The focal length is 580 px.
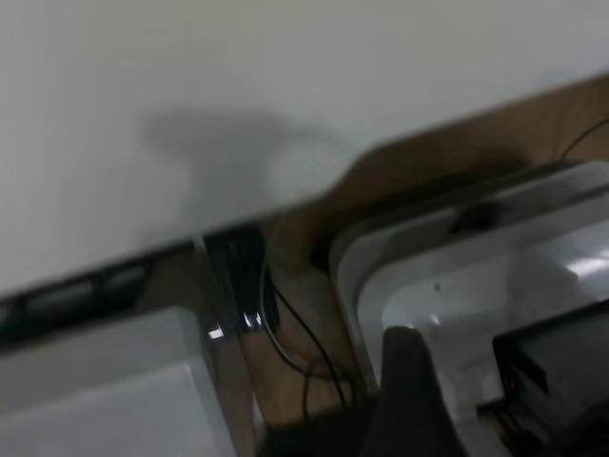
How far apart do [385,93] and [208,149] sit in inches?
5.27

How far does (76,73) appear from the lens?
1.309 ft

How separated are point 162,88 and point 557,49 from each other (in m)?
0.287

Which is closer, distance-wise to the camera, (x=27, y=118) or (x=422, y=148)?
(x=27, y=118)

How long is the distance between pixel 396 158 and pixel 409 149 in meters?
0.032

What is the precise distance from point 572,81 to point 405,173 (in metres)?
0.716

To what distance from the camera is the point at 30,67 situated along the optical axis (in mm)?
395

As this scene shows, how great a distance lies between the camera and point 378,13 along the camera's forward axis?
41.4cm

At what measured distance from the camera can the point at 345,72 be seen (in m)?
0.418

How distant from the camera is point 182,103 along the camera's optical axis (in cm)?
41.0

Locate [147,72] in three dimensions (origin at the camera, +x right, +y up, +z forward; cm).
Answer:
(-11.3, 11.2, 40.4)

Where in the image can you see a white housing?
(447, 286)

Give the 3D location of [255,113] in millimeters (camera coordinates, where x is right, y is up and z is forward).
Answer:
(-40, 87, 416)

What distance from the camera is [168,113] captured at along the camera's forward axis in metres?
0.410

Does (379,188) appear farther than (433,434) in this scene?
Yes

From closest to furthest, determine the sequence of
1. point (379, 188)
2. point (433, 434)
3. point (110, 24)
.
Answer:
1. point (433, 434)
2. point (110, 24)
3. point (379, 188)

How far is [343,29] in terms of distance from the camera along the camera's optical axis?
0.413m

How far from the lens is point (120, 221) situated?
0.419m
